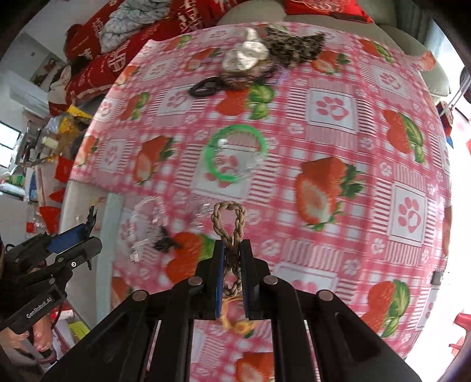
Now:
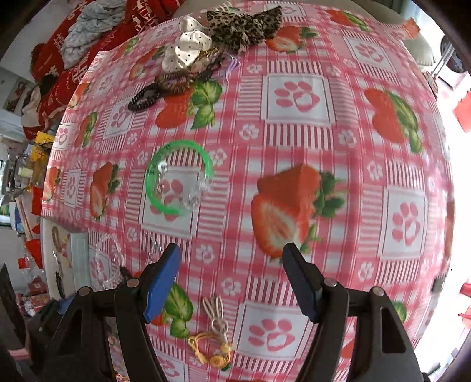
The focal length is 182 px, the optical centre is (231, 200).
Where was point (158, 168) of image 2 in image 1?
[218, 143]
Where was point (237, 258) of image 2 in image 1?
[279, 222]
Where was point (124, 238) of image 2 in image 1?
[170, 200]
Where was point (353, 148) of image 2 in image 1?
[370, 151]
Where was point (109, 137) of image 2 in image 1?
[164, 114]
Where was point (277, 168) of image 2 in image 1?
[315, 157]
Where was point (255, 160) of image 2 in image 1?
[299, 149]
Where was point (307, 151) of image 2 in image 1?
[337, 148]
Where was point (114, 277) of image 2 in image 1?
[149, 238]
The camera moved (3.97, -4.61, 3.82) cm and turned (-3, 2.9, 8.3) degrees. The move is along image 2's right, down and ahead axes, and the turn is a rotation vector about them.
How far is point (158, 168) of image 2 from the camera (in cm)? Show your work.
Match in image 1: (218, 143)
Lens distortion: too large to triangulate
Depth by eye ≈ 18.3 cm
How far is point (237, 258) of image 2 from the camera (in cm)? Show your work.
Match in image 1: (279, 222)
Lens distortion: small
Without the rotation = (279, 222) rotated by (3, -2.9, -8.3) degrees = (271, 206)
Shift in y = 206 - 258 = -52 px
Pixels from centre = 206 - 200 = 6 px
Depth = (focal length × move down - pixels from centre × move ahead) / shift = (182 × (-4.61) - 6 × 3.82) / (-52) = (-839.02 - 22.92) / (-52) = -861.94 / (-52) = 16.6 cm
